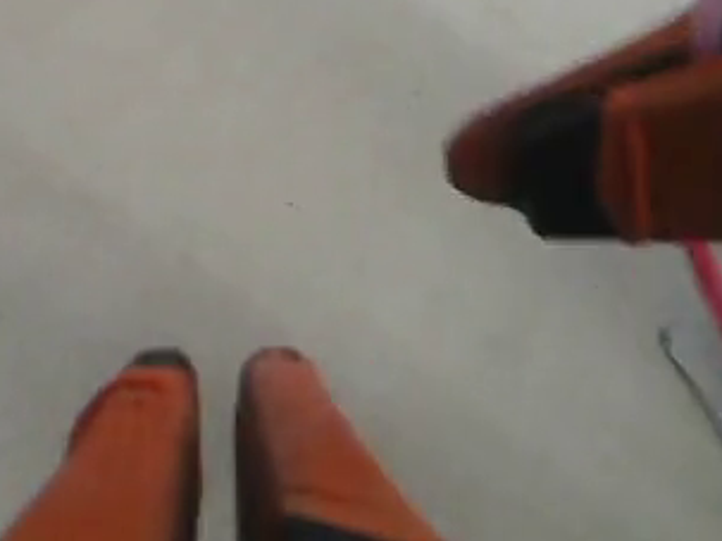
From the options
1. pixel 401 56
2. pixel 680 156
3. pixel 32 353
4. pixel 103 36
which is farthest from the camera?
pixel 401 56

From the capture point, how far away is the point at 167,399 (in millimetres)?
103

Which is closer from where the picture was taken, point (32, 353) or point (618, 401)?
point (32, 353)

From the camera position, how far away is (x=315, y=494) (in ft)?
0.30

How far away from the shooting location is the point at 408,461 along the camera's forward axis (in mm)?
367

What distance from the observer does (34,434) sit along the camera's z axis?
0.31m

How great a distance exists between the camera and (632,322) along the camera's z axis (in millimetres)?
444

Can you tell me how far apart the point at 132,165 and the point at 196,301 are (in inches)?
1.88

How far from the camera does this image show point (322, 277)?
1.245 feet

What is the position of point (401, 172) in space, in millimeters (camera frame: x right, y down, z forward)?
(14, -34, 417)

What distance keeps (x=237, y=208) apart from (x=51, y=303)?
0.240 ft

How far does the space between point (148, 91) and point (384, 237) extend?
0.09m

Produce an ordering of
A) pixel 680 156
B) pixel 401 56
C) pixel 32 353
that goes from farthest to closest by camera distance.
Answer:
1. pixel 401 56
2. pixel 32 353
3. pixel 680 156

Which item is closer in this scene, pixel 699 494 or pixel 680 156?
pixel 680 156

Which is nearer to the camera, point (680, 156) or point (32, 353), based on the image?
point (680, 156)

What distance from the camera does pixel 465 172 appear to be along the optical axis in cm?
22.1

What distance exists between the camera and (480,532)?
37.1 cm

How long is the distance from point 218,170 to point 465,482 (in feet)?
0.40

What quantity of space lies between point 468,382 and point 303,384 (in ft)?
0.93

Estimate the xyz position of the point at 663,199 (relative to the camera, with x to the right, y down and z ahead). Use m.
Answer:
(0.049, -0.012, 0.199)

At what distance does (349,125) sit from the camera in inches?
16.34

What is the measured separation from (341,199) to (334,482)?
0.31 m

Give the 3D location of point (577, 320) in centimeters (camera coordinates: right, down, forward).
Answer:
(7.5, 1.6, 43.0)
